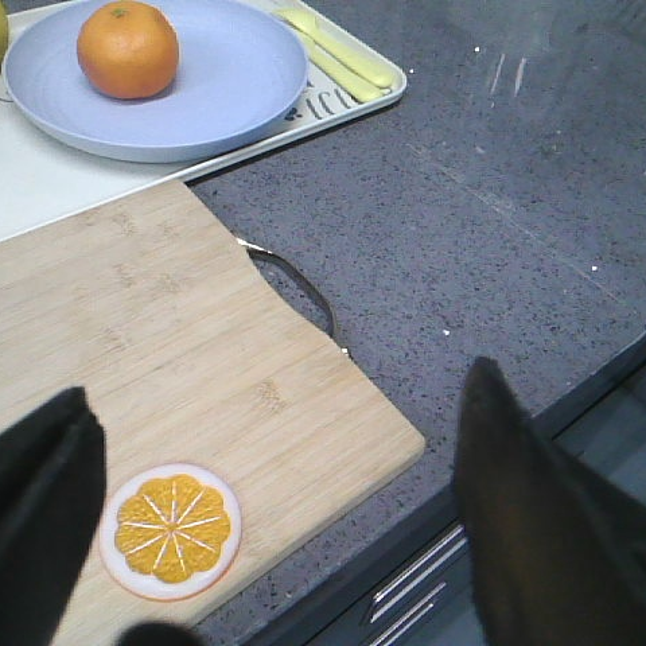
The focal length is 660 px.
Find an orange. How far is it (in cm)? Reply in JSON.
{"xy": [127, 41], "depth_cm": 46.5}
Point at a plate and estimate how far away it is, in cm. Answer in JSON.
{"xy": [237, 84], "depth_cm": 53.9}
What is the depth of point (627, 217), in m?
0.460
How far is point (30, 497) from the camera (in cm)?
8.8
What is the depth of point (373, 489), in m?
0.305
